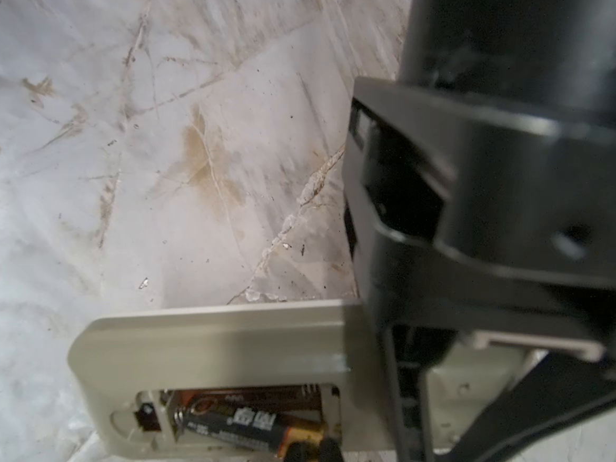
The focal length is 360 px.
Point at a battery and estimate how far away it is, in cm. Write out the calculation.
Pixel: (259, 429)
Edges: (246, 447), (255, 409)
Size in pixels = sqrt((255 - 246)^2 + (447 - 409)^2) = 39 px
Real size: about 1.1 cm
Distance = focal length * real size / size in pixels = 360 * 1.1 / 39 = 10.2 cm
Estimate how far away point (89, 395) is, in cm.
9.8
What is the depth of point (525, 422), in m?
0.085
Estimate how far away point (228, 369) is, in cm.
9.4
